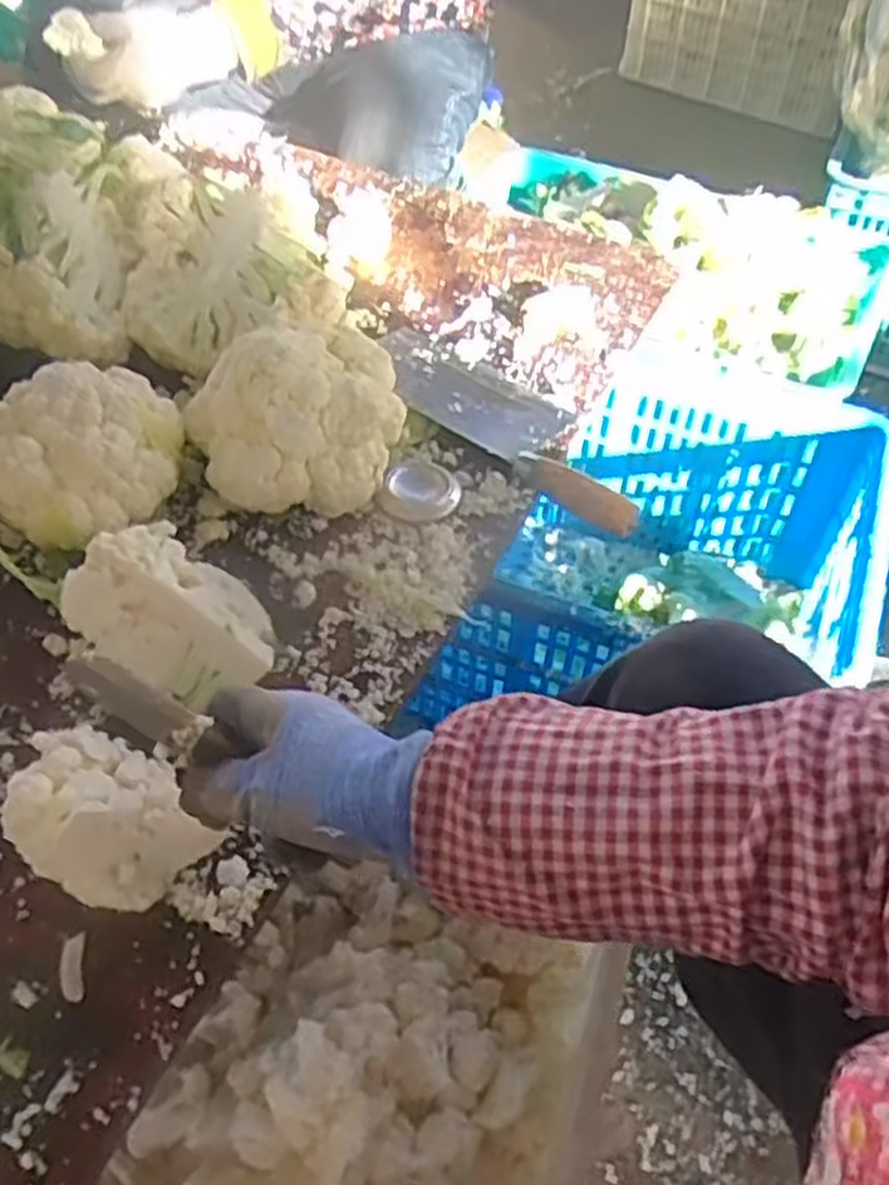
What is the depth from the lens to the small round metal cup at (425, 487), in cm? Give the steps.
Edges: (378, 493), (462, 493)
Actual size parallel to the image plane ≈ 6.0 cm
Apparent size = 462 - 378 = 84 px
Focal length ≈ 910 px
Depth = focal length · actual size / apparent size = 910 · 6.0 / 84 = 65.0 cm
